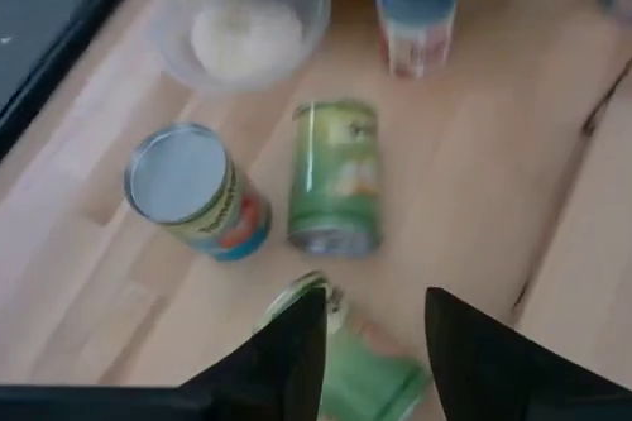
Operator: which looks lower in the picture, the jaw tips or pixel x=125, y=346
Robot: pixel x=125, y=346
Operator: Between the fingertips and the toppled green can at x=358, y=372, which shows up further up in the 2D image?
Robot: the fingertips
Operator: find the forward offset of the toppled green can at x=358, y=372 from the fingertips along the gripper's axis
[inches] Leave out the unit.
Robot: 3.7
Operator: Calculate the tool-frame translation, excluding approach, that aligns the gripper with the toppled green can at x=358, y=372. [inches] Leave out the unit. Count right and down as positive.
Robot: [0.1, 3.8]
